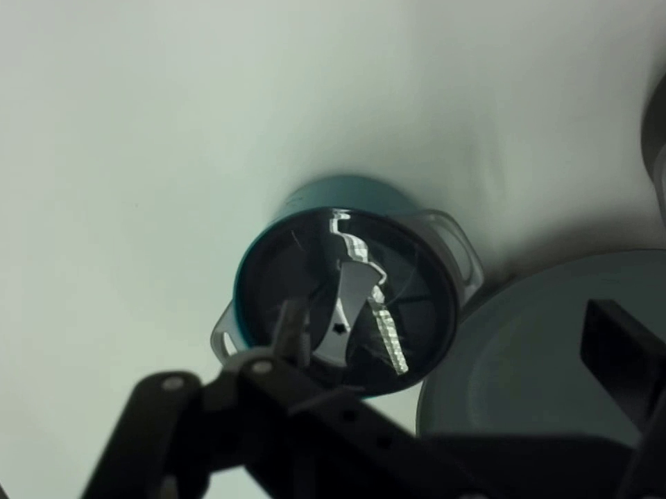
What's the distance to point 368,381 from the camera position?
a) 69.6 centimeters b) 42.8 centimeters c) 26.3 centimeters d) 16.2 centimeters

c) 26.3 centimeters

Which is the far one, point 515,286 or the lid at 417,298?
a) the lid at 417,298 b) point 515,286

b) point 515,286

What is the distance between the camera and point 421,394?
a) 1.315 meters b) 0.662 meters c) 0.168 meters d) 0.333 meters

d) 0.333 meters

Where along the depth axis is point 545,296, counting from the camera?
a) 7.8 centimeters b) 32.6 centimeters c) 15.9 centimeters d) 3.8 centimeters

b) 32.6 centimeters

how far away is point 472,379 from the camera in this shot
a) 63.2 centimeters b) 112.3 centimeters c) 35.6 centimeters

c) 35.6 centimeters

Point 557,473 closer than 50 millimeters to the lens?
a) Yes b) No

b) No

